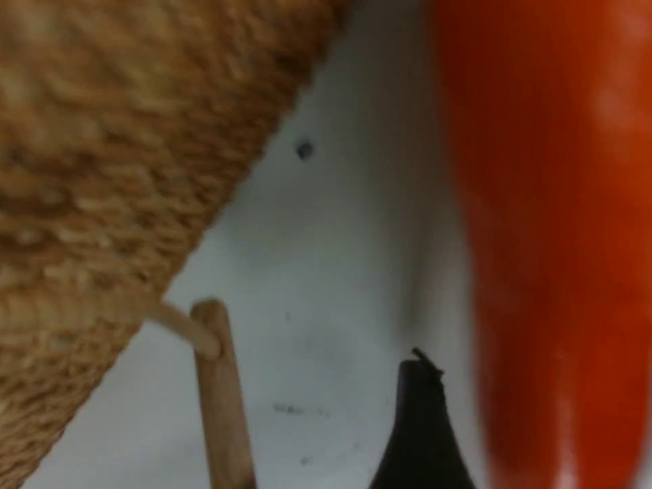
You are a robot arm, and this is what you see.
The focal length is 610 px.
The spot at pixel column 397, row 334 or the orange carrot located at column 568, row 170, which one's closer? The nearer one is the orange carrot located at column 568, row 170.
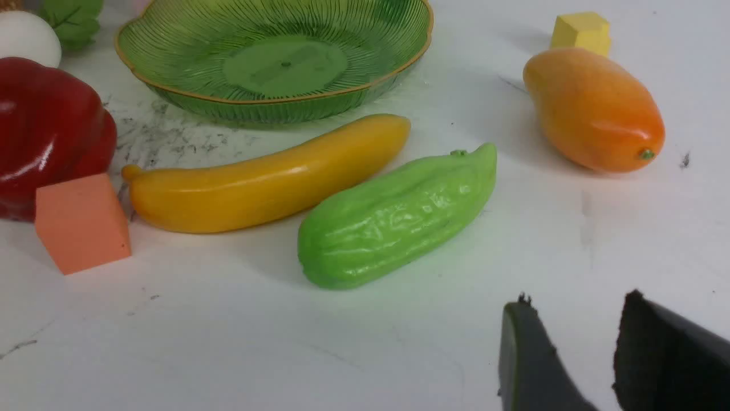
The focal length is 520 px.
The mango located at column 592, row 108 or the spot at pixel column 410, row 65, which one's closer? The nearer one is the mango located at column 592, row 108.
